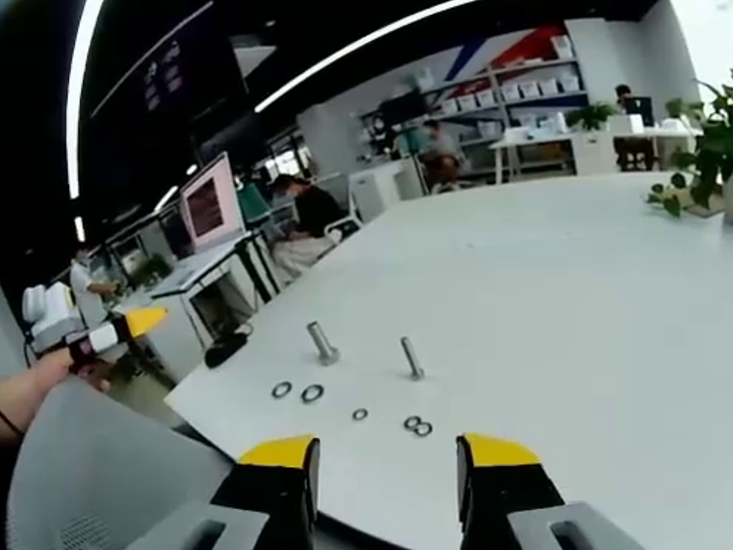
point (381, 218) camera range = 121.8cm
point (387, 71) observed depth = 532.0cm
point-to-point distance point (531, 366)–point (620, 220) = 49.7cm
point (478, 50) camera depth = 427.9cm
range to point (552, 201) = 76.2cm
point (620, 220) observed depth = 52.1cm
